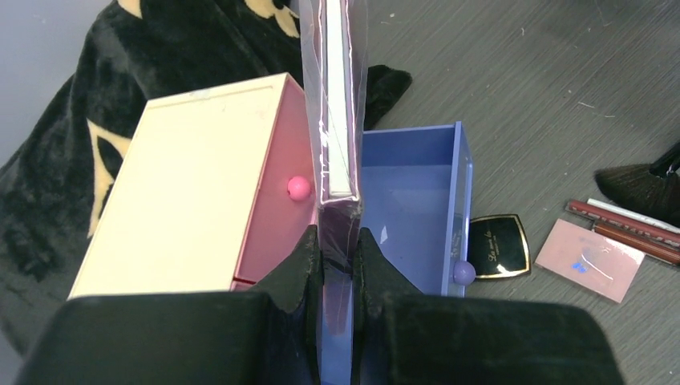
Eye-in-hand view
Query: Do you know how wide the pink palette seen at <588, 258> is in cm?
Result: 5.0
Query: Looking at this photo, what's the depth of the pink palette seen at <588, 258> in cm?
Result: 32.2
